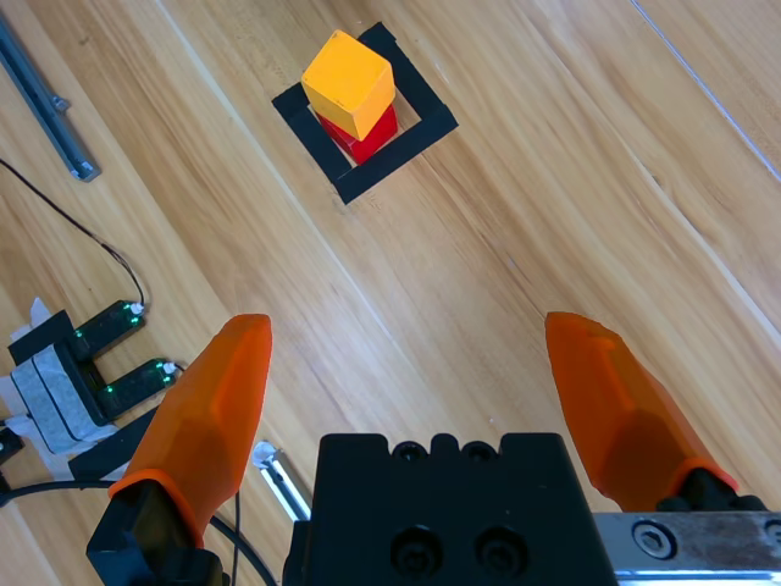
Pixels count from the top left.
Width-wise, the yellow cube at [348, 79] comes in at 5.2 cm.
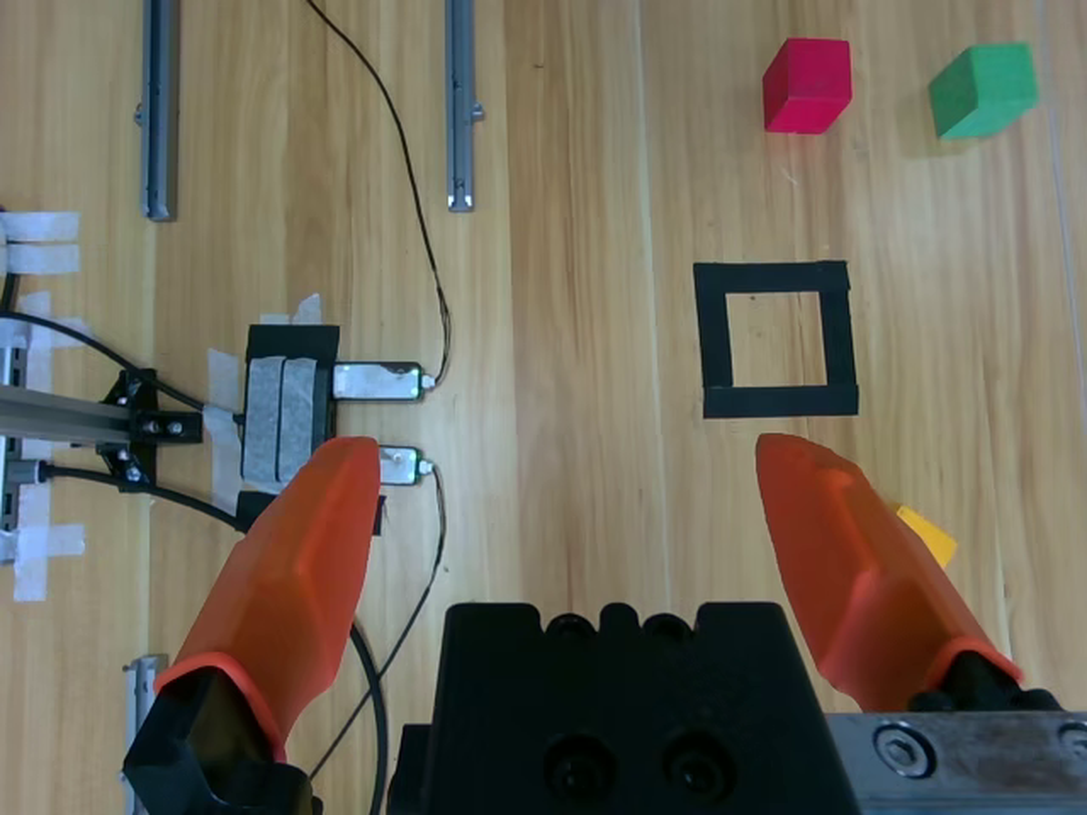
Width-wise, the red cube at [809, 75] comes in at 5.5 cm.
